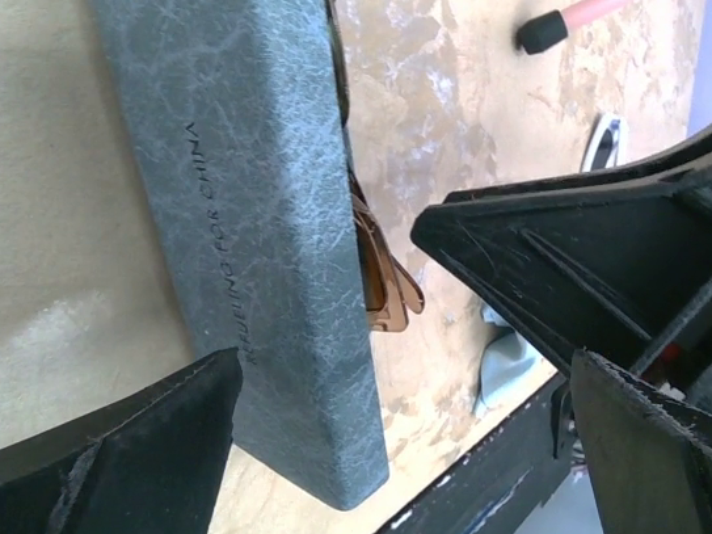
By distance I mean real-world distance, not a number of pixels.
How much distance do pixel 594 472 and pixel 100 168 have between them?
0.519 feet

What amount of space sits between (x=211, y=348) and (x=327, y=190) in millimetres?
76

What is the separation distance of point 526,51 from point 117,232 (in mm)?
253

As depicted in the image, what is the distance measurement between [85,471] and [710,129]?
0.199m

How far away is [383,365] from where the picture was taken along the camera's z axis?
0.293 metres

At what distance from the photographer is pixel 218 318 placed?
166 mm

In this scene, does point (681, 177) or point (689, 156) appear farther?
point (689, 156)

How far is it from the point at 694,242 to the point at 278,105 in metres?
0.113

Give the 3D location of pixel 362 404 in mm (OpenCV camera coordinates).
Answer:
(2, 37, 152)

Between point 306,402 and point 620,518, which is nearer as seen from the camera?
point 620,518

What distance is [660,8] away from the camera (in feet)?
1.639

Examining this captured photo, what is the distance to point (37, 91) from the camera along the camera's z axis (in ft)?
0.526

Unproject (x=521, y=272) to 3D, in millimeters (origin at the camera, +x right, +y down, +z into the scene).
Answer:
(51, 2, 167)

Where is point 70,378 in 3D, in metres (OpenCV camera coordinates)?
(-0.085, 0.033, 0.181)

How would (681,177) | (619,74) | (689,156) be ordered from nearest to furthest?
(681,177)
(689,156)
(619,74)

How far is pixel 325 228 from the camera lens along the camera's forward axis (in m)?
0.129

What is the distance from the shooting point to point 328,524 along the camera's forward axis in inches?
11.28

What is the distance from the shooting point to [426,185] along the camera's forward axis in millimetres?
290

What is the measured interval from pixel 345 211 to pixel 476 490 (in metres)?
0.330

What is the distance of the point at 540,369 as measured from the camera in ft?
1.477

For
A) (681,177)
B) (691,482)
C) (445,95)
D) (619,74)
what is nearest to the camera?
(691,482)

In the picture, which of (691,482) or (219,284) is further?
(219,284)

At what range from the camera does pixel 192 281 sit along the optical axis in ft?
0.557
